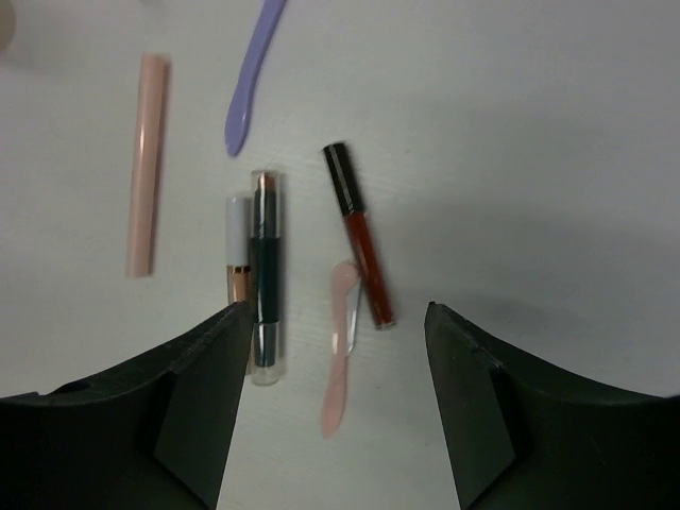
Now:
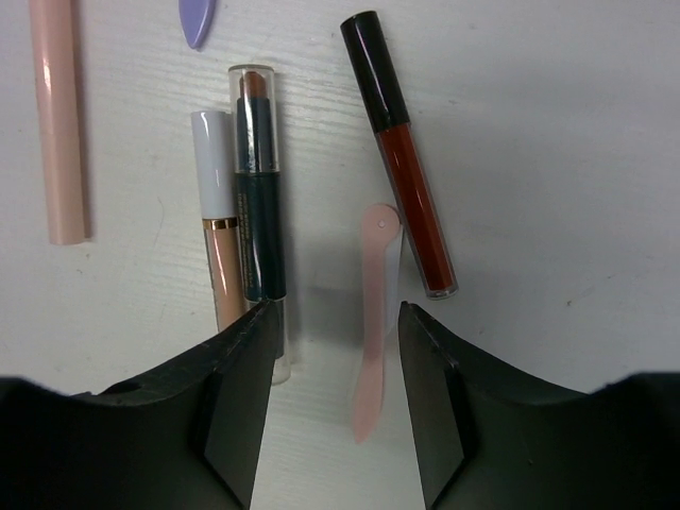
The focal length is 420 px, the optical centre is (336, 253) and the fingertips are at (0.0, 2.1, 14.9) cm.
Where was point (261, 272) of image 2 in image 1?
[262, 303]
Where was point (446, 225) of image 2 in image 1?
[389, 280]
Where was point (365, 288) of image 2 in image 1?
[333, 320]
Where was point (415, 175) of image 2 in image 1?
[368, 245]
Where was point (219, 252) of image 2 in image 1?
[235, 288]
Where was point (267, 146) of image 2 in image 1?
[272, 221]
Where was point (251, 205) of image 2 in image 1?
[259, 258]
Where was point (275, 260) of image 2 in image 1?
[272, 296]
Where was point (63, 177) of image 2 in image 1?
[139, 233]
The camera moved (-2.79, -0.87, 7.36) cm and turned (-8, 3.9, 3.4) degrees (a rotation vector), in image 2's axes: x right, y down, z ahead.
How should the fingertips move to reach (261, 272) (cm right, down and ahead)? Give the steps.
Same point in image 1: (262, 303)
Lens distortion: small
With the camera's turn undone = (262, 303) rotated by (8, -3.9, -3.4) degrees = (234, 250)
Parallax in x = 234 - 261 = -27 px
Pixels from centre = 234 - 336 = -102 px
Depth = (focal length · move right - pixels from centre · move ahead) / parallax = (420 · (-2.79) - (-102) · 7.36) / (-27) = (-1171.8 - (-750.72)) / (-27) = -421.08 / (-27) = 15.6 cm
Right of the camera = (x - centre x) · depth / focal length = (261 - 336) · 15.6 / 420 = -2.8 cm
Down from the camera = (y - centre y) · depth / focal length = (272 - 253) · 15.6 / 420 = 0.7 cm
From the fingertips = (right, down, depth) - fingertips = (-2.8, 0.7, 15.6) - (0.0, 2.1, 14.9) = (-2.8, -1.4, 0.7) cm
Would the fingertips close on that exact spot? maybe
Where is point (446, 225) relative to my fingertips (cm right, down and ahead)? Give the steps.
Same point in image 1: (389, 280)
Lens distortion: small
With the camera's turn undone = (389, 280) rotated by (8, -3.9, -3.4) degrees = (360, 219)
Parallax in x = 360 - 446 = -86 px
Pixels from centre = 360 - 336 = 24 px
Depth = (focal length · move right - pixels from centre · move ahead) / parallax = (420 · (-2.79) - 24 · 7.36) / (-86) = (-1171.8 - 176.64) / (-86) = -1348.44 / (-86) = 15.7 cm
Right of the camera = (x - centre x) · depth / focal length = (446 - 336) · 15.7 / 420 = 4.1 cm
Down from the camera = (y - centre y) · depth / focal length = (225 - 253) · 15.7 / 420 = -1.0 cm
From the fingertips = (right, down, depth) - fingertips = (4.1, -1.0, 15.7) - (0.0, 2.1, 14.9) = (4.1, -3.1, 0.8) cm
Would the fingertips close on that exact spot? no
